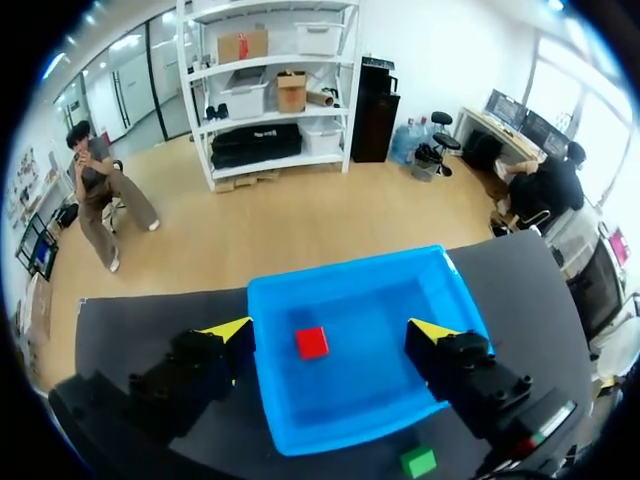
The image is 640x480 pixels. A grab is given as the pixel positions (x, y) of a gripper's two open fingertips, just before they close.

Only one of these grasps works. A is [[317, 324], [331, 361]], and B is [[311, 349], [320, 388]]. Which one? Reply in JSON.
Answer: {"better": "A", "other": "finger_hits_object"}

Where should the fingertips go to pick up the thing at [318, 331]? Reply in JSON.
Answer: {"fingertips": [[303, 319], [321, 372]]}

